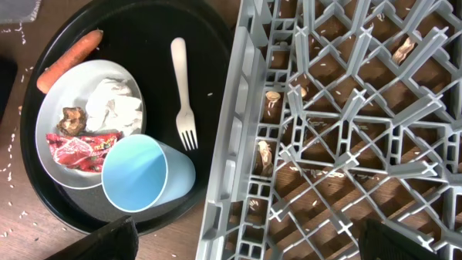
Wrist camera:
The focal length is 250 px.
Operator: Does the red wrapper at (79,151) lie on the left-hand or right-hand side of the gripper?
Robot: left
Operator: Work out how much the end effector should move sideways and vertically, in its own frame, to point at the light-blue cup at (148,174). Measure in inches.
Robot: 4.7 inches left; 3.8 inches down
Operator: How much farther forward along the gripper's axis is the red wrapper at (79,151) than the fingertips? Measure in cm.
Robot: 24.6 centimetres
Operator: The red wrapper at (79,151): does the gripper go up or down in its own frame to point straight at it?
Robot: down
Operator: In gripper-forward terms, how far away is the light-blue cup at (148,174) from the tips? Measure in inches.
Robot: 7.5 inches
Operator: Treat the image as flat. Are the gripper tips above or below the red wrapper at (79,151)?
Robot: below
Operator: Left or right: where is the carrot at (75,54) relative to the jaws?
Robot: left
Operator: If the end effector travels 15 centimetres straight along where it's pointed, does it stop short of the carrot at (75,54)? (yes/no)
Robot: yes
